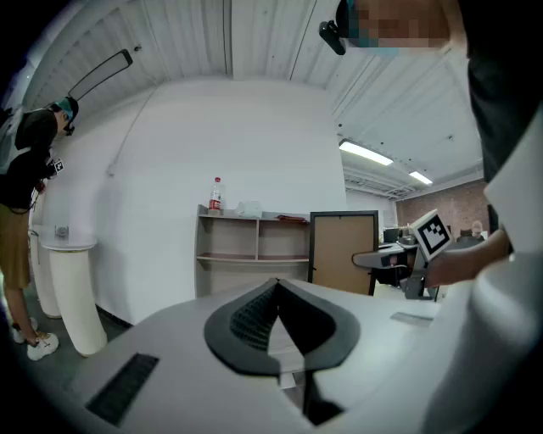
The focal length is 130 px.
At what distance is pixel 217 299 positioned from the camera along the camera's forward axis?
68 mm

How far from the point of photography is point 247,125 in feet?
2.82

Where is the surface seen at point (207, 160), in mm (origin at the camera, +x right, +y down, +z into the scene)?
(-446, -381, 778)

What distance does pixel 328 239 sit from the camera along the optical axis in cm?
28.2

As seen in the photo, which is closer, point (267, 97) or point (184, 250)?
point (184, 250)

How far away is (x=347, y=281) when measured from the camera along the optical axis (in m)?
0.24

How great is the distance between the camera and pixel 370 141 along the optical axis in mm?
1657

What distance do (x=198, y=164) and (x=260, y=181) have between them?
44.7 cm

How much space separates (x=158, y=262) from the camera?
0.64m

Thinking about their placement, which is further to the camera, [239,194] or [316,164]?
[316,164]

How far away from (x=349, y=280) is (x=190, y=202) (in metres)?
0.88

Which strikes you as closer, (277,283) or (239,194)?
(277,283)

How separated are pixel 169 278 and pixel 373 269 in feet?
3.32

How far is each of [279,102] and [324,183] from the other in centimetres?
86.1

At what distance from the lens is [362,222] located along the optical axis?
24.6 centimetres

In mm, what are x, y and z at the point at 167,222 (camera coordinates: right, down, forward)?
(-675, 39, 686)

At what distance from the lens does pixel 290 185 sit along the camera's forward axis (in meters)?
0.84
